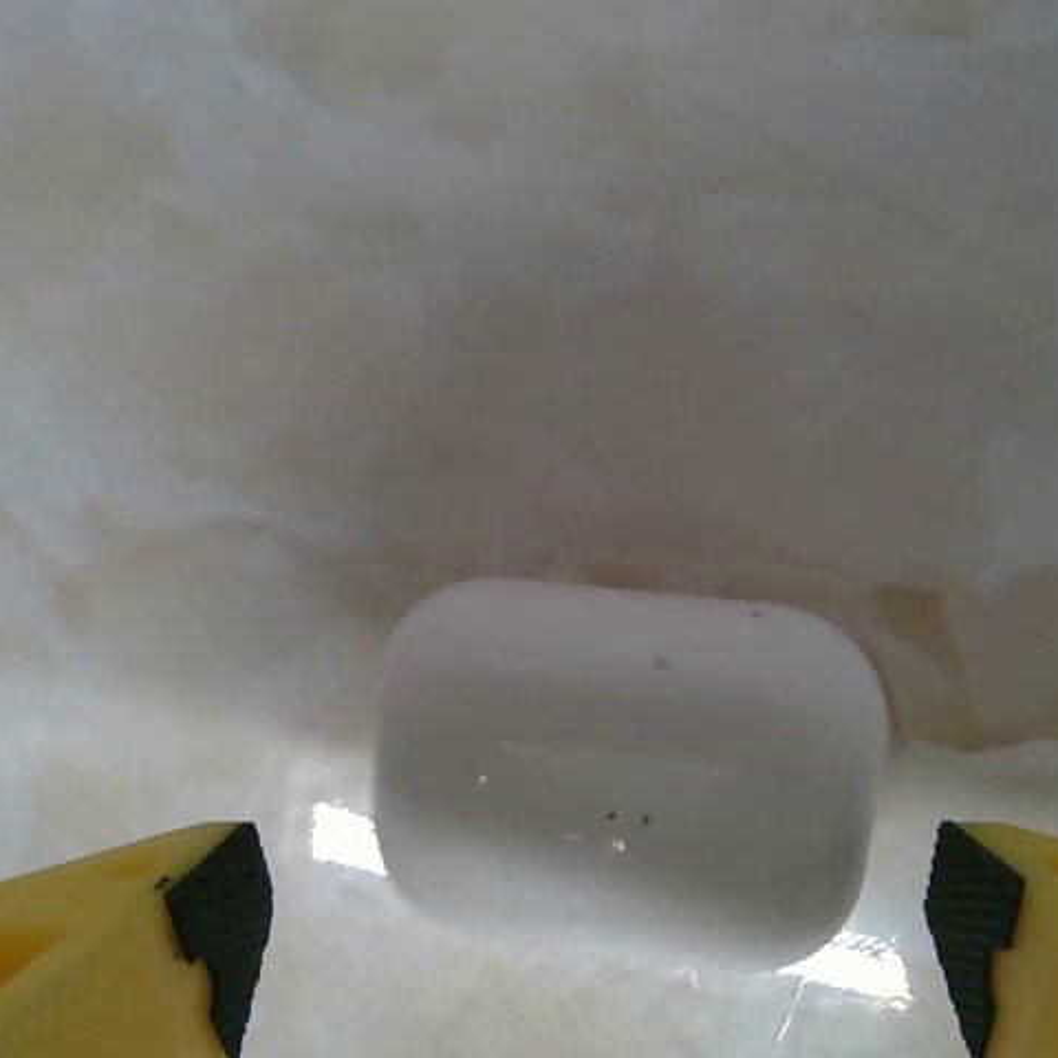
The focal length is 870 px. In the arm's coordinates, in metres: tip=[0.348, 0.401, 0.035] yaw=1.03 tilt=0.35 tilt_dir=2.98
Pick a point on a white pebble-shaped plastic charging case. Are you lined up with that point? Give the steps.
White pebble-shaped plastic charging case: at (629, 772)
Where the gripper would land: (604, 853)
Error right in the picture ≈ 0.003 m
Error up in the picture ≈ 0.009 m
Picture right, in the arm's axes = (cos(yaw), sin(yaw)) = (cos(1.03), sin(1.03)) = (0.515, 0.857)
Picture up, in the arm's axes = (-sin(yaw), cos(yaw)) = (-0.857, 0.515)
Move = error right × picture right + error up × picture up = 0.003 × (0.515, 0.857) + 0.009 × (-0.857, 0.515) = (-0.006, 0.007) m
New position = tip + move = (0.348, 0.401) + (-0.006, 0.007) = (0.342, 0.408) m
Length of the move = √((-0.006)² + 0.007²) = 0.009 m
Lined up (within 0.02 m)? 0.009 < 0.02, so yes
